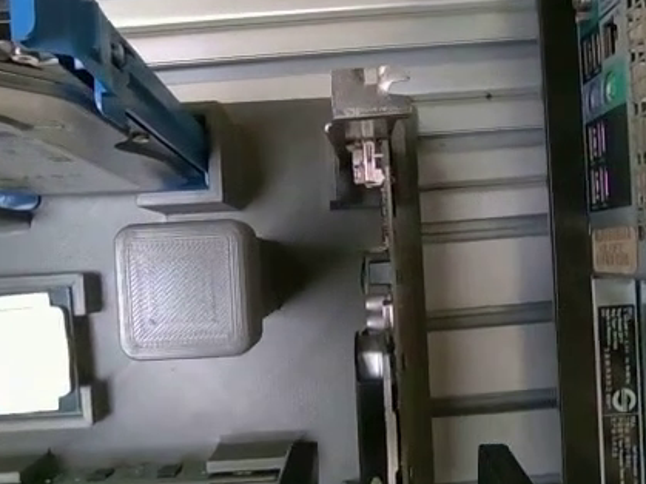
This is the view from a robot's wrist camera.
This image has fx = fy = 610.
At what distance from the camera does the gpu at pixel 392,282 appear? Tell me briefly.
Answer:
Roughly 188 millimeters from the viewpoint.
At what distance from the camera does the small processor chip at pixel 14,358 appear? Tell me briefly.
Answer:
Roughly 253 millimeters from the viewpoint.
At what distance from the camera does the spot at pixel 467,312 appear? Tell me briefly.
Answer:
Roughly 269 millimeters from the viewpoint.
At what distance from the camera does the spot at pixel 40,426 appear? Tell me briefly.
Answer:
Roughly 255 millimeters from the viewpoint.
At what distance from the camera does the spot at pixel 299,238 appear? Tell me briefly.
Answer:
Roughly 269 millimeters from the viewpoint.
